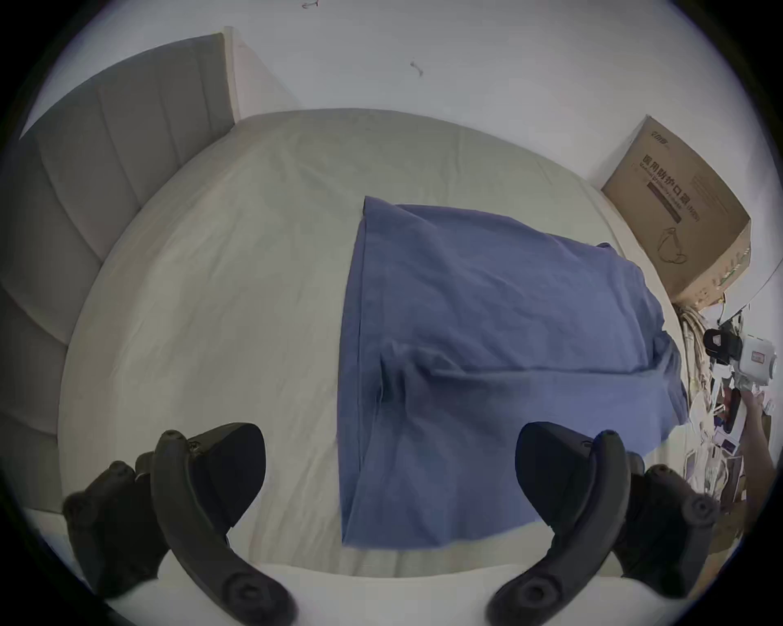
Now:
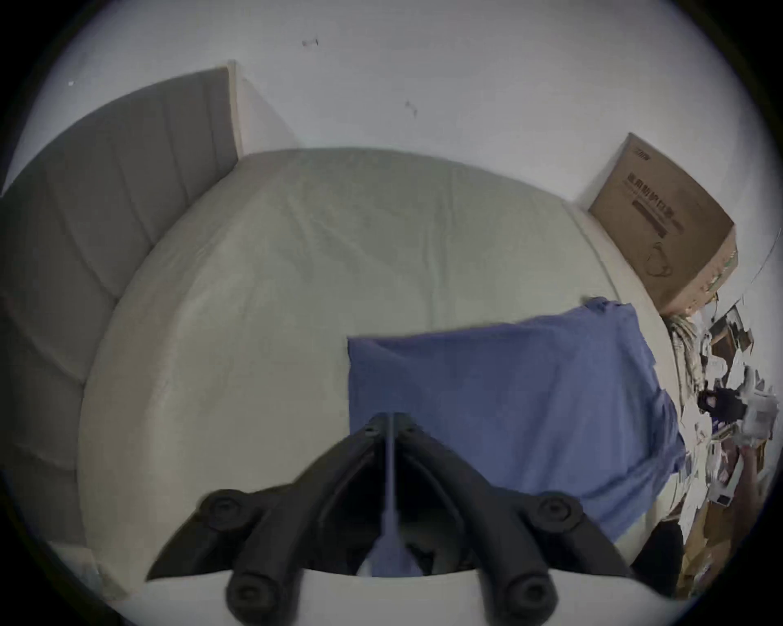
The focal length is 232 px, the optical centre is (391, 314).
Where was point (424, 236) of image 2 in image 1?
[423, 184]
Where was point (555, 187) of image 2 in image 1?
[567, 160]
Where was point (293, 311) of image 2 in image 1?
[268, 252]
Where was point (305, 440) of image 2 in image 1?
[264, 397]
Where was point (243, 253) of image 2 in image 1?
[226, 201]
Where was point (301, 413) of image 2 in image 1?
[262, 365]
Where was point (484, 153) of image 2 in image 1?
[493, 119]
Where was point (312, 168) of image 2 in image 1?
[309, 125]
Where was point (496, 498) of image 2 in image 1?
on the gripper
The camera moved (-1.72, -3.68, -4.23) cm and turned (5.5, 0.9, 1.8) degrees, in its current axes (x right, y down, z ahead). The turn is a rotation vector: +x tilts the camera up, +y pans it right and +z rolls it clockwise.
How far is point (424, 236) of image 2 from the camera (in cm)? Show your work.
Same point in image 1: (423, 184)
Lens distortion: too large to triangulate
Depth ≈ 37.8 cm
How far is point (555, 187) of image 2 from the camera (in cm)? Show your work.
Same point in image 1: (567, 160)
Lens distortion: too large to triangulate
Depth ≈ 71.2 cm
